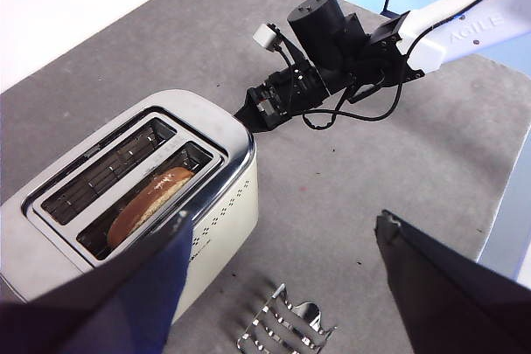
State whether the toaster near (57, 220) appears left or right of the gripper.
left
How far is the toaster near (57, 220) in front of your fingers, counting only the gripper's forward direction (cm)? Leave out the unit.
20.3
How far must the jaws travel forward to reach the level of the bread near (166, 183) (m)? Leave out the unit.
0.236
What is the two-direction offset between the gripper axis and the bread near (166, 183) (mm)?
117 to the left; 100 down
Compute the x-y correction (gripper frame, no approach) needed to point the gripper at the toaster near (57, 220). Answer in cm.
20.9 to the left; 12.1 down
